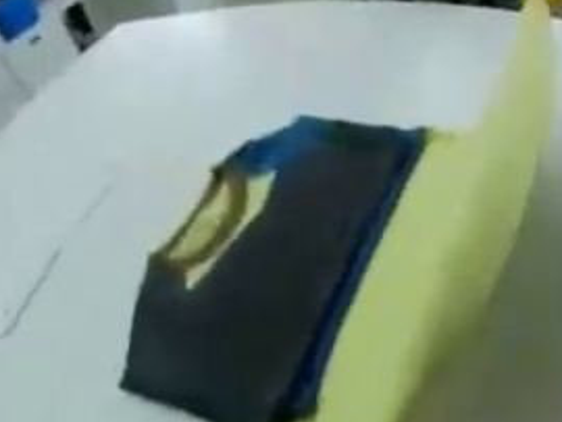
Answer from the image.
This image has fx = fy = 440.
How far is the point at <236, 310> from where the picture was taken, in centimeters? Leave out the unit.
34.8
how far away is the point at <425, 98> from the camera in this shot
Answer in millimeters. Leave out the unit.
473
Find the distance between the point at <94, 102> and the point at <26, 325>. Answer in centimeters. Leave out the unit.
46.5
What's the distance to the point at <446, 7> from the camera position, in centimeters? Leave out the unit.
63.2
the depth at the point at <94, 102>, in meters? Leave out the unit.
0.766
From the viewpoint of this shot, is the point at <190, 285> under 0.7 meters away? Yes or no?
Yes.
